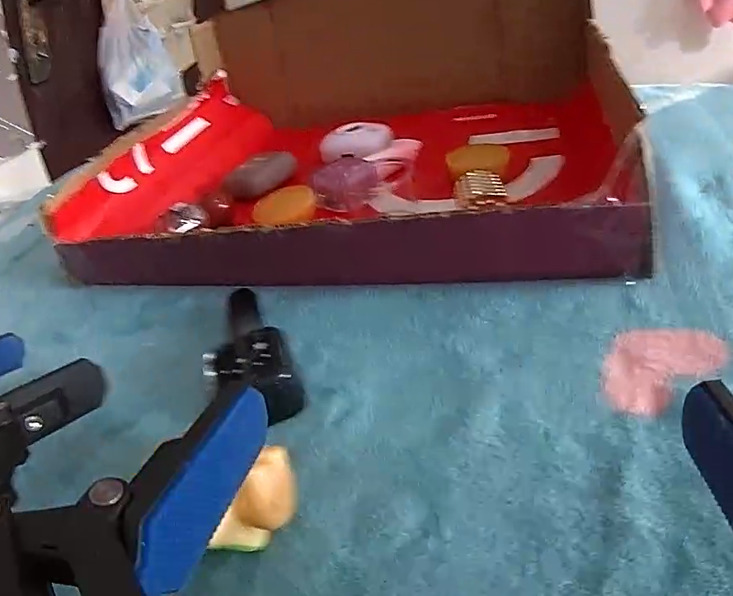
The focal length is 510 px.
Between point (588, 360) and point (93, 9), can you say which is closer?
point (588, 360)

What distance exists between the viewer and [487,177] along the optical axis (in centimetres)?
24.5

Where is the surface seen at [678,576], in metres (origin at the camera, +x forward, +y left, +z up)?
(0.096, -0.073, -0.074)

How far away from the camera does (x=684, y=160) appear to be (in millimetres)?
262

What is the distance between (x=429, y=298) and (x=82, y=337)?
8.07 inches

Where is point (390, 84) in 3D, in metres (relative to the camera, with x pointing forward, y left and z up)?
(0.425, -0.017, 0.190)

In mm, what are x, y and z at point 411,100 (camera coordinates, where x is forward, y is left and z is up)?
(427, -36, 176)

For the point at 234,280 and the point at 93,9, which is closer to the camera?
the point at 234,280

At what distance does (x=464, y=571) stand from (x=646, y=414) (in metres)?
0.075

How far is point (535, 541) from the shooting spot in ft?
0.393

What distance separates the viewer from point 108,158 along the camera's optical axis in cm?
34.5

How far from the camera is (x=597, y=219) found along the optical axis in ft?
0.563

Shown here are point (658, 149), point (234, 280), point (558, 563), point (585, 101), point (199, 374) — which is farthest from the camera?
point (585, 101)

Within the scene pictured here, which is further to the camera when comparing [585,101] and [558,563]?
[585,101]

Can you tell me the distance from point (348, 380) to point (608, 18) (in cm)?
128.4

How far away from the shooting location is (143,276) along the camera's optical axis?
28.6 centimetres

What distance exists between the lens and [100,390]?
0.566 feet

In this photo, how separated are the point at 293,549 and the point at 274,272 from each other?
0.140 meters

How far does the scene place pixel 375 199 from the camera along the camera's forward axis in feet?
1.002

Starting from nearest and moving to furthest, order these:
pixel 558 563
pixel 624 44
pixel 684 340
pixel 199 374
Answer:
pixel 558 563
pixel 684 340
pixel 199 374
pixel 624 44

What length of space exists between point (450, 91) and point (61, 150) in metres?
0.848

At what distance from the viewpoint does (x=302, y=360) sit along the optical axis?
0.681 feet

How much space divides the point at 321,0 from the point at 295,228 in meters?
0.294
